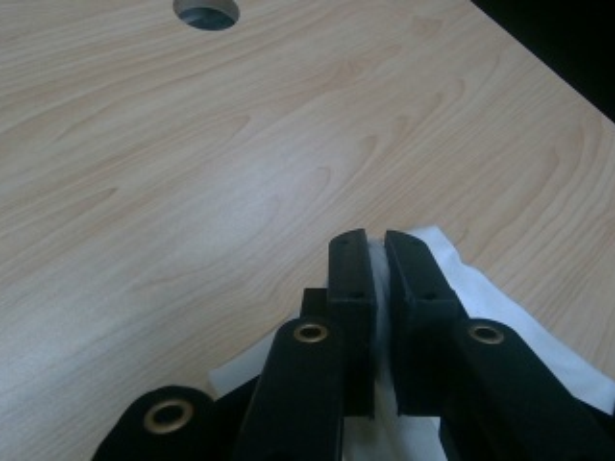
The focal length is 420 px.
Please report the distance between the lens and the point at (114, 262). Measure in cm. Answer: Looks like 22.6cm.
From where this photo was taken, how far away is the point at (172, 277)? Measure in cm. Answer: Roughly 22.8cm.
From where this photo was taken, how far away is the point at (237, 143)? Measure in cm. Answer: I'd say 27.7cm.
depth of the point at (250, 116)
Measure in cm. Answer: Around 29.0cm.
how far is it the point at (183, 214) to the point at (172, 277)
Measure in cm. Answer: Close to 3.9cm.
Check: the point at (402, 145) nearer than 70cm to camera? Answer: yes
